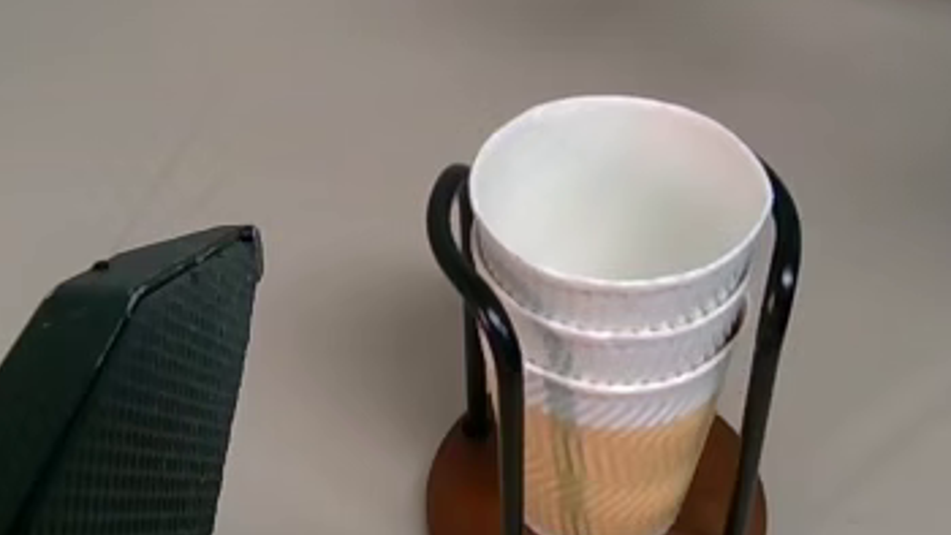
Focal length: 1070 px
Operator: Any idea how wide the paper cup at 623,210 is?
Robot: 7.1 centimeters.
